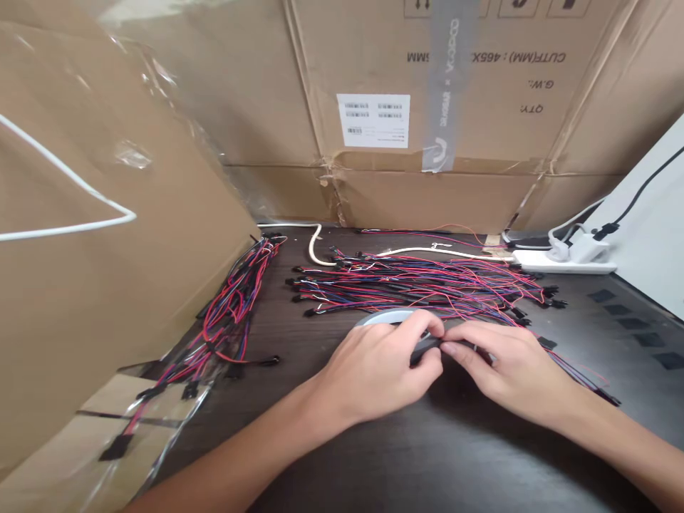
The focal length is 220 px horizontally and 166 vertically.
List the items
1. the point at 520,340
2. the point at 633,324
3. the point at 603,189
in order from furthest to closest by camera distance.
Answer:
the point at 603,189 > the point at 633,324 > the point at 520,340

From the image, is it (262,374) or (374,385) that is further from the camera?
(262,374)

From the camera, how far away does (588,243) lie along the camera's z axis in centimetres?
26.5

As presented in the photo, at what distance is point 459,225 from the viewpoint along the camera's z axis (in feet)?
1.438

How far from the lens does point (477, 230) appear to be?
441 millimetres

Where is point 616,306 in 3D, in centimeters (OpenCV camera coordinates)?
(39.6, 9.9, 23.7)

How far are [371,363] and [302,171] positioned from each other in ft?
1.358

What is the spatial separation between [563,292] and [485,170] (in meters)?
0.289

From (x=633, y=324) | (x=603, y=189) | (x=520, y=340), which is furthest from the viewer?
(x=603, y=189)

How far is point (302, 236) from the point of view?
0.529 m

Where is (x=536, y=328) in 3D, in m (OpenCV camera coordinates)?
(0.254, 0.127, 0.242)

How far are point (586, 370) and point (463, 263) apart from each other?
0.744 ft

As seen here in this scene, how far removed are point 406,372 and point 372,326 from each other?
0.051 meters

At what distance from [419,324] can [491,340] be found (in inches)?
2.32

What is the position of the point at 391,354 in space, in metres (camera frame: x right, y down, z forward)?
(0.037, 0.096, 0.163)

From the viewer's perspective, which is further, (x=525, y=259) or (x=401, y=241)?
(x=401, y=241)

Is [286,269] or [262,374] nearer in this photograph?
[262,374]

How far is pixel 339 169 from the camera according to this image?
40.0 cm

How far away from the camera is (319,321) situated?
32.6 cm

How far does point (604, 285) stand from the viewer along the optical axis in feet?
0.890

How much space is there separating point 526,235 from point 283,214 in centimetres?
54.2

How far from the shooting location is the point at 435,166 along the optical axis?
334mm

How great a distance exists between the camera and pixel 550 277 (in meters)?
0.303
